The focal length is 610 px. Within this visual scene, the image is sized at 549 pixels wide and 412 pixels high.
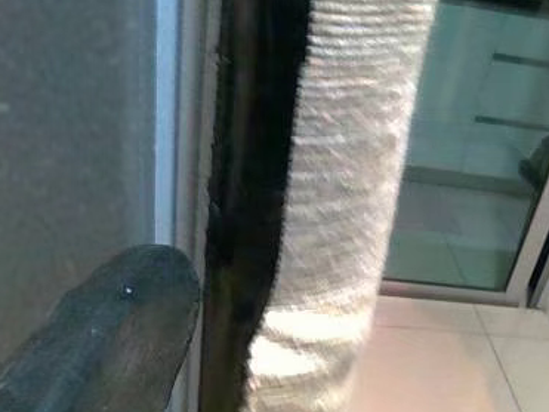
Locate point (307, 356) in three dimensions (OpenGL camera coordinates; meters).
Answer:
(0.006, -0.028, -0.113)

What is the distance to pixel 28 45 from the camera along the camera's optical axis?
0.326 ft

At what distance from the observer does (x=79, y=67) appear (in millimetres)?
101

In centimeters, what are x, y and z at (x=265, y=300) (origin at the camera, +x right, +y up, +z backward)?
(-0.2, -1.7, -10.7)

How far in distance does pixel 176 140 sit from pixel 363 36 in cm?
3.4

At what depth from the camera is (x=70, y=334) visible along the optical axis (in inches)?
2.71

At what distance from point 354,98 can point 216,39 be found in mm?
22

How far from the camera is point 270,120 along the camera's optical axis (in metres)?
0.09

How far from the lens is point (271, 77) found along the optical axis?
0.09 meters

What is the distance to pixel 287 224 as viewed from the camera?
10.1 centimetres

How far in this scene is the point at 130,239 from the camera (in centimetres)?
11.1

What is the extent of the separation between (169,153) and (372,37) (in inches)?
1.47

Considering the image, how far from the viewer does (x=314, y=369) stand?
0.12 meters

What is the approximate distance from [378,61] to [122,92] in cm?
4.3

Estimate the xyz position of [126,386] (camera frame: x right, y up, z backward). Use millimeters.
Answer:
(-18, -21, -73)

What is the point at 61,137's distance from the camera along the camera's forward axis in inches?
4.25

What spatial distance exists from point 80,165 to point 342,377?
0.208 feet
